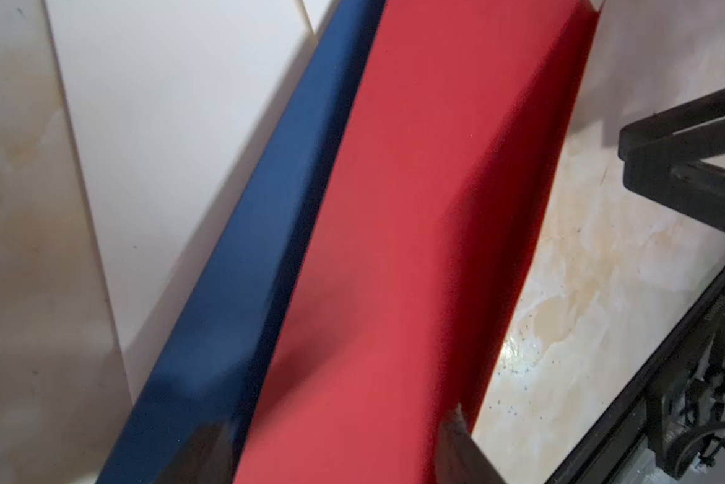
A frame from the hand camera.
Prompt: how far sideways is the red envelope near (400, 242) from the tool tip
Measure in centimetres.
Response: 2.5 centimetres right

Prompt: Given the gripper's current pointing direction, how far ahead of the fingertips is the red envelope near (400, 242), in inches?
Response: 2.2 inches

